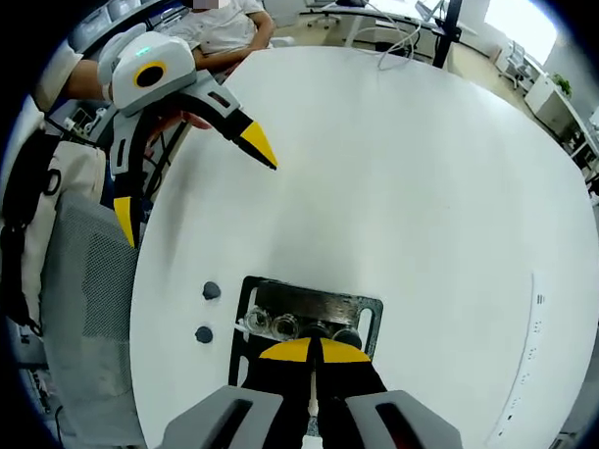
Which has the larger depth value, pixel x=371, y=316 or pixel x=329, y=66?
I'd go with pixel x=329, y=66.

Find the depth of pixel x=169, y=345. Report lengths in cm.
It's about 18.8 cm away.

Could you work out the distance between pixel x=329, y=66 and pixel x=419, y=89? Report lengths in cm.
I get 17.4 cm.

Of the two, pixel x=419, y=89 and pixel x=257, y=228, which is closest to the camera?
Pixel x=257, y=228.

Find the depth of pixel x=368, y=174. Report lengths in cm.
Maybe 22.4 cm.

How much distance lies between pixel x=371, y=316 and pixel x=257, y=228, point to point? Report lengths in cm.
That's roughly 14.6 cm.

